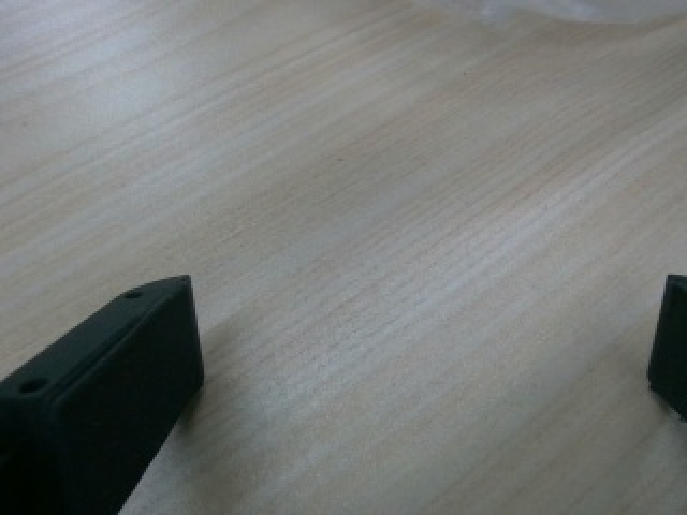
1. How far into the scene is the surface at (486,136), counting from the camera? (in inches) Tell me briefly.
From the viewpoint of this photo, the surface at (486,136) is 5.0 in away.
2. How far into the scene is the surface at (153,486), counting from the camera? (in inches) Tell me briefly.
From the viewpoint of this photo, the surface at (153,486) is 3.8 in away.
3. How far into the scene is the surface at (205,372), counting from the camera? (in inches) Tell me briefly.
From the viewpoint of this photo, the surface at (205,372) is 4.2 in away.
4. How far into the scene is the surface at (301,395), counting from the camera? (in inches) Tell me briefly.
From the viewpoint of this photo, the surface at (301,395) is 4.0 in away.
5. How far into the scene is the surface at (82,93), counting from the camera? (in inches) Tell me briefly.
From the viewpoint of this photo, the surface at (82,93) is 5.9 in away.
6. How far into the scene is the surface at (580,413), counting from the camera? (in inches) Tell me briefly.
From the viewpoint of this photo, the surface at (580,413) is 3.7 in away.
